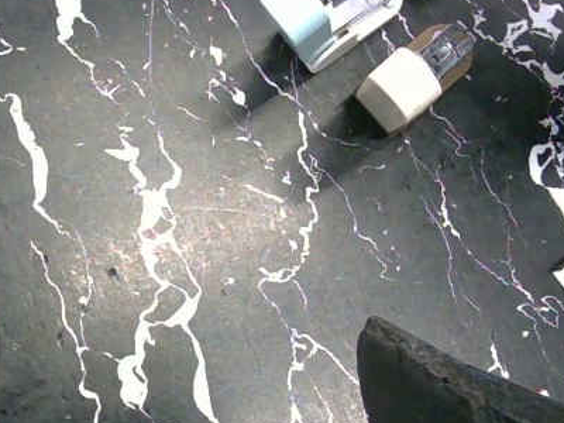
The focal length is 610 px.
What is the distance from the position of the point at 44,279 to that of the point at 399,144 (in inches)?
6.66

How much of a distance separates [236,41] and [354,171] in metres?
0.08

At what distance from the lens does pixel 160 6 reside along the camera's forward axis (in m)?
0.27

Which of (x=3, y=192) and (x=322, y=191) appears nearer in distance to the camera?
(x=3, y=192)

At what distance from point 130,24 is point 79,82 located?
3.6 cm

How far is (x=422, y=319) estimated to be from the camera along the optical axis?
10.87 inches

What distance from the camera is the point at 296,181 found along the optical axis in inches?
10.79

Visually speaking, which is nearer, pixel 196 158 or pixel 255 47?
pixel 196 158

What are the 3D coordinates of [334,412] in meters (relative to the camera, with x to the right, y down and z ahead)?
(0.022, 0.084, 0.255)

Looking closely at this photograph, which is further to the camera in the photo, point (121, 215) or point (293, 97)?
point (293, 97)

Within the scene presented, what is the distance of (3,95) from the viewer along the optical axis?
0.803 ft

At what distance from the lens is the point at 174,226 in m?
0.25

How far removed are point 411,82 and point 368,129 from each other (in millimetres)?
59

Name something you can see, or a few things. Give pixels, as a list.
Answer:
- stapler (327, 14)

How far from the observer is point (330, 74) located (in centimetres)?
29.1

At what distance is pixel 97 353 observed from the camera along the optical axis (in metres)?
0.23

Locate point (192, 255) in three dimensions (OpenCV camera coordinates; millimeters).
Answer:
(-38, 19, 253)

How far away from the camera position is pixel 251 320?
0.25 meters
